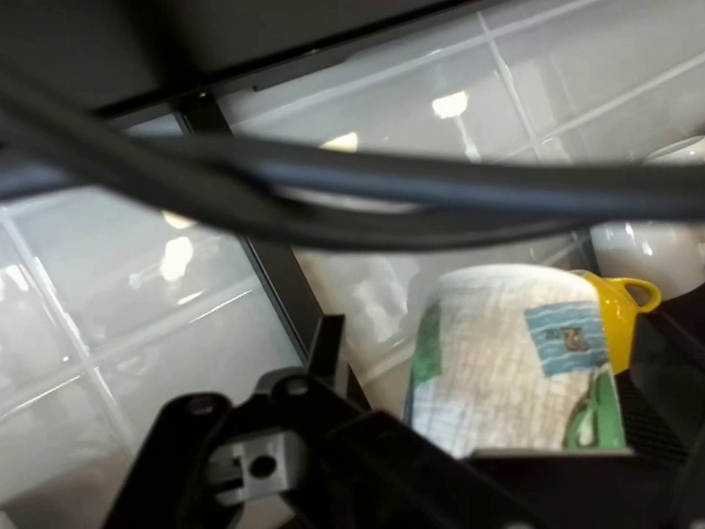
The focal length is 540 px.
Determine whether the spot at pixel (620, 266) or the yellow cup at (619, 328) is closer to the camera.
yellow cup at (619, 328)

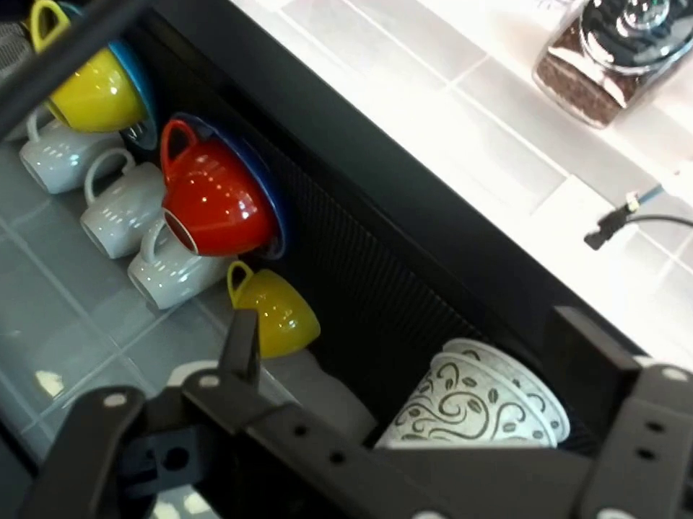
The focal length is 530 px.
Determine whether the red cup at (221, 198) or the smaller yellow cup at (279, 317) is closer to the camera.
red cup

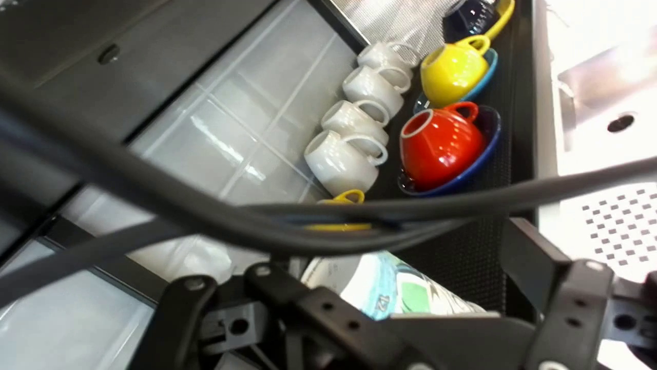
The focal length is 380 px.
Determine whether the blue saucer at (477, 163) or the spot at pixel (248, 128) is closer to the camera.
blue saucer at (477, 163)

